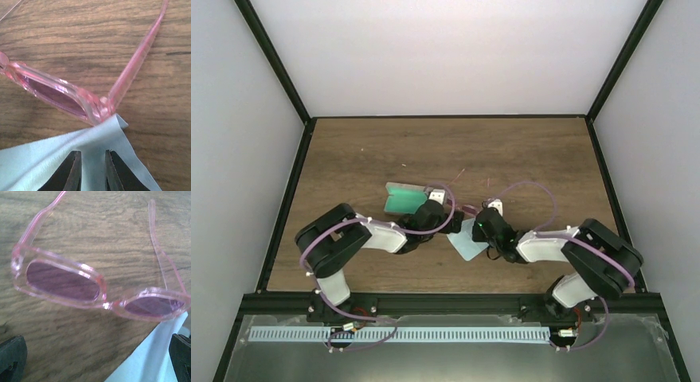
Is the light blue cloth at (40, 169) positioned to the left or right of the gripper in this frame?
left

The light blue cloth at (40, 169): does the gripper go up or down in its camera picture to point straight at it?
down

